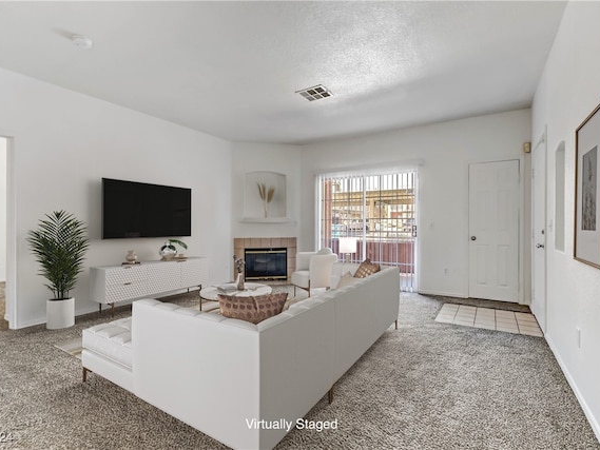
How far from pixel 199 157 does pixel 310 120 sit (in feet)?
6.81

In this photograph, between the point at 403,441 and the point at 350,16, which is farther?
the point at 350,16

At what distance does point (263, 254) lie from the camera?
636cm

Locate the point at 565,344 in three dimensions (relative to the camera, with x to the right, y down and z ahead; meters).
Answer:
(2.01, 0.90, 2.46)

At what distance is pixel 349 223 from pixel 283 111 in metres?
2.55

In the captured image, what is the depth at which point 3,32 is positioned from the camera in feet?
8.53

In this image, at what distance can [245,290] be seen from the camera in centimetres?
359

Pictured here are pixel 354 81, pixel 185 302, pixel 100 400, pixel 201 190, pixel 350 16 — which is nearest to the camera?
pixel 100 400

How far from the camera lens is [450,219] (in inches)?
201

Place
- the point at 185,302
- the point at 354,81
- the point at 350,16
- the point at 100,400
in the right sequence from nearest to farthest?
1. the point at 100,400
2. the point at 350,16
3. the point at 354,81
4. the point at 185,302

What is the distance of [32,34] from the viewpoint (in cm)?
264

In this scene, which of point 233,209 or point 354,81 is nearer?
point 354,81

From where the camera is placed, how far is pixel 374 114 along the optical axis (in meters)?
4.68

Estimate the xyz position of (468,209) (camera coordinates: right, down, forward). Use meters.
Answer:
(2.59, -0.25, 4.97)

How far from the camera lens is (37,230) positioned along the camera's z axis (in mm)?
3513

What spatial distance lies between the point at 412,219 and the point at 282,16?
3984mm

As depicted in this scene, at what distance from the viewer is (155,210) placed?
4.63 metres

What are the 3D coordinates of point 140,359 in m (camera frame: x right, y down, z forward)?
(-0.92, 0.78, 1.81)

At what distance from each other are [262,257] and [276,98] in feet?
10.7

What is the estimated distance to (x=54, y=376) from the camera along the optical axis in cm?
232

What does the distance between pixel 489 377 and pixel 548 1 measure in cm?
282

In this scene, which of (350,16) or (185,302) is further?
(185,302)

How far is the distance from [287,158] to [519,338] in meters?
4.80
